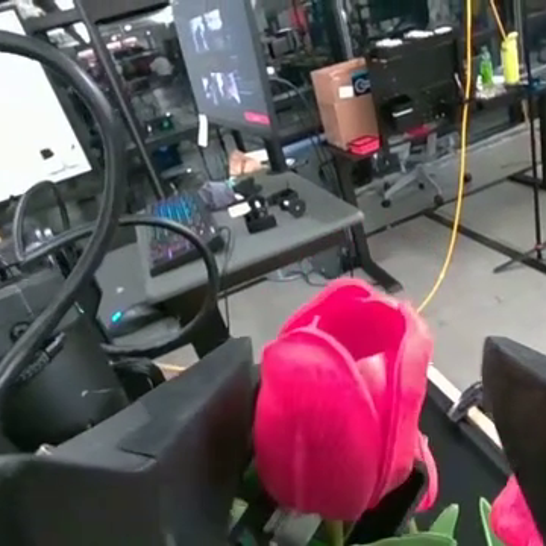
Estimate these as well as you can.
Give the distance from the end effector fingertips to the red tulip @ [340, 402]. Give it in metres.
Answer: Roughly 0.029 m.
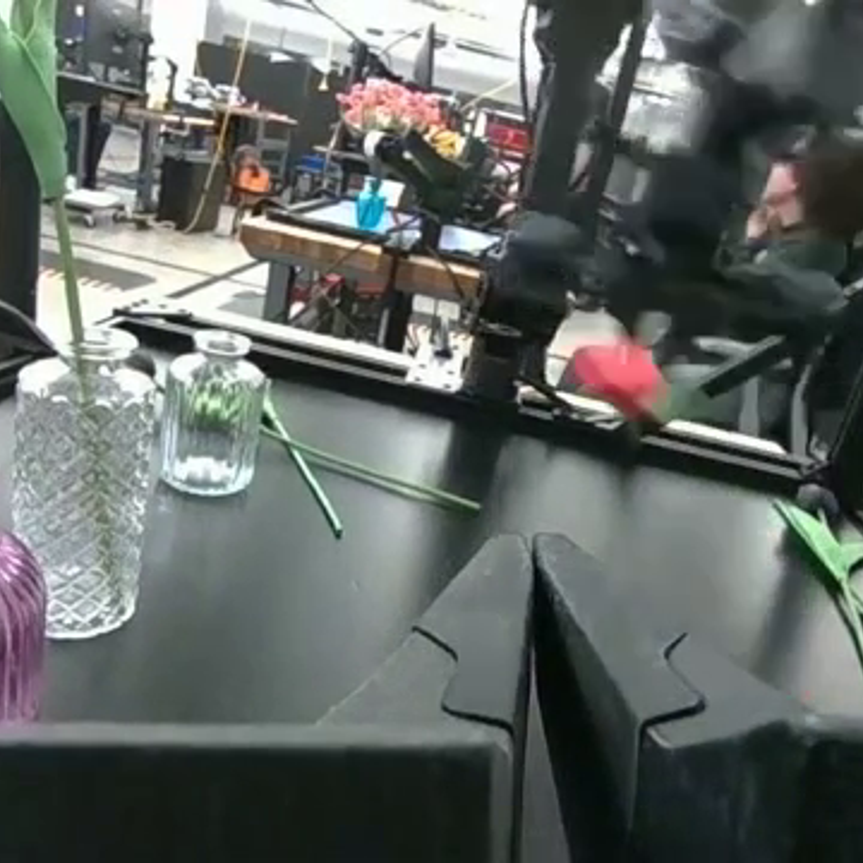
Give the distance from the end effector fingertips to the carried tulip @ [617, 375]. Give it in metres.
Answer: Roughly 0.342 m.
